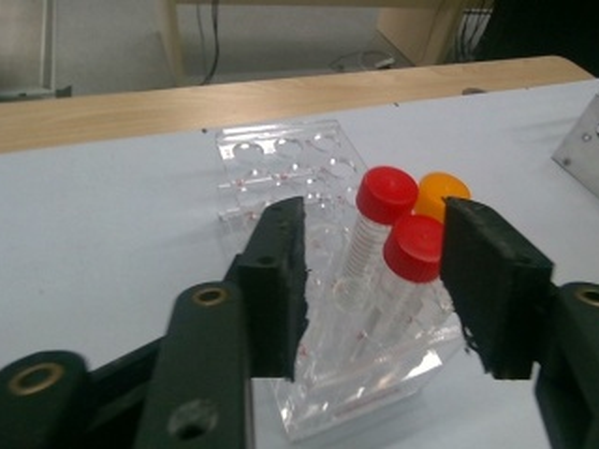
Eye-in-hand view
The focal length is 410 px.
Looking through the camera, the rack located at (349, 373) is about 0.153 m away.
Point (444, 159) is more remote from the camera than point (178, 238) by 0.090 m.
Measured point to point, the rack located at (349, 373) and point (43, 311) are 0.179 m apart.
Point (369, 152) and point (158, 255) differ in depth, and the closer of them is point (158, 255).
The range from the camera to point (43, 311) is 0.234 m.
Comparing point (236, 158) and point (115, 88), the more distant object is point (115, 88).
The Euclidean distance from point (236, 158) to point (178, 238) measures 0.080 m.
